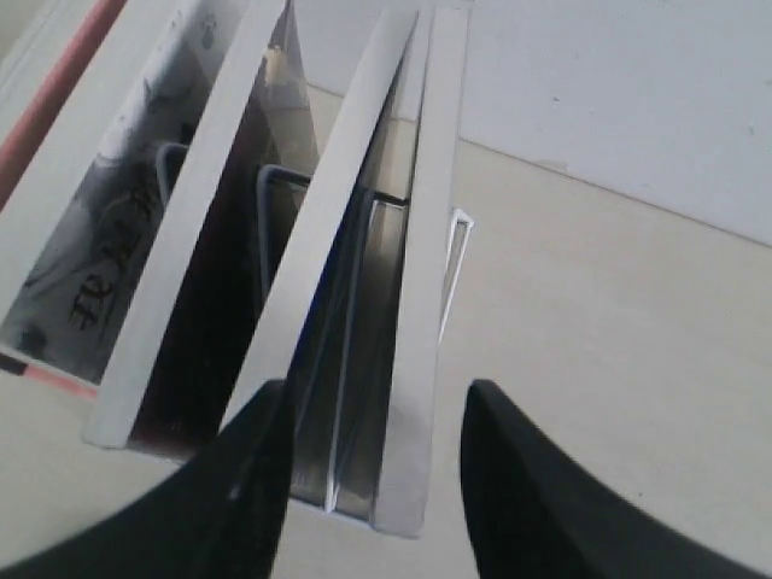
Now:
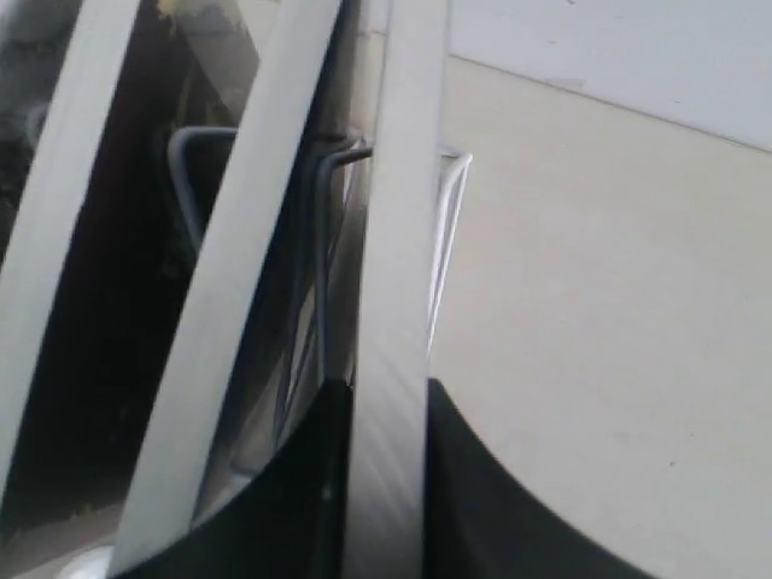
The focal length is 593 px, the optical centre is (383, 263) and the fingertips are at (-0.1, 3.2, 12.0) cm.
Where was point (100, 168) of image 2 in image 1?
[219, 194]
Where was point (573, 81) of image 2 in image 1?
[559, 163]
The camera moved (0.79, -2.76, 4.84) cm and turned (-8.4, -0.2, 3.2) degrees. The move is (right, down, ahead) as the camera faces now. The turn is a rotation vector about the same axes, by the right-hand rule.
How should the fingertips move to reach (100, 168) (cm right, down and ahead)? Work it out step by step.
In image 1: (219, 194)
Lens distortion: small
Without the rotation = (219, 194) rotated by (8.4, 0.2, -3.2) degrees = (211, 113)
Parallax in x = 211 - 100 = 111 px
Pixels from centre = 211 - 383 = -172 px
Depth = (focal length * move right - pixels from centre * move ahead) / parallax = (593 * 0.79 - (-172) * 4.84) / 111 = (468.47 - (-832.48)) / 111 = 1300.95 / 111 = 11.7 cm
Right of the camera = (x - centre x) * depth / focal length = (100 - 383) * 11.7 / 593 = -5.6 cm
Down from the camera = (y - centre y) * depth / focal length = (168 - 263) * 11.7 / 593 = -1.9 cm
From the fingertips = (right, down, depth) - fingertips = (-5.6, -1.9, 11.7) - (-0.1, 3.2, 12.0) = (-5.5, -5.1, -0.3) cm
Would closing now pinch that exact spot? no
